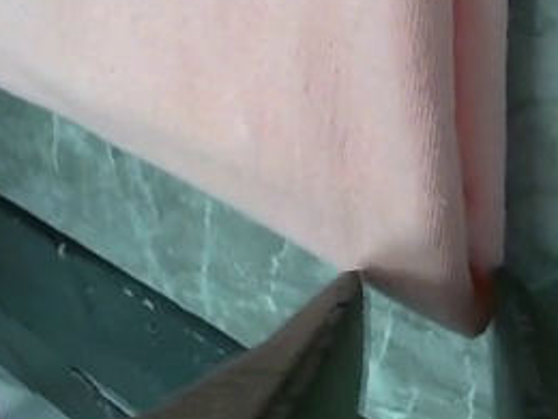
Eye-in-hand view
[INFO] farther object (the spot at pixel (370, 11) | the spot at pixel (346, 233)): The spot at pixel (346, 233)
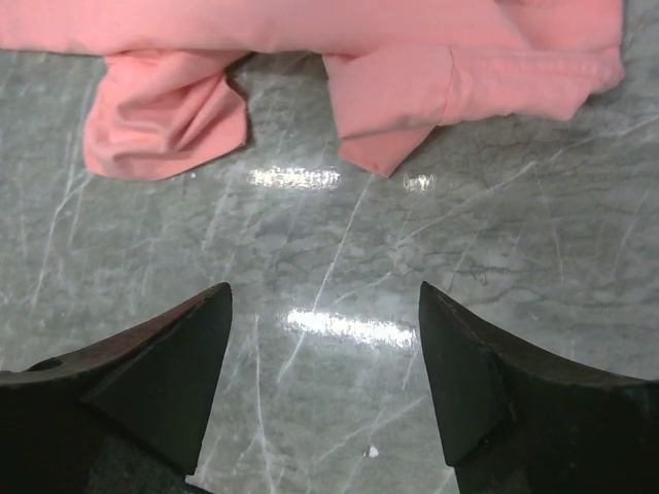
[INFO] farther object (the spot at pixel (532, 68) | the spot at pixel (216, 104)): The spot at pixel (216, 104)
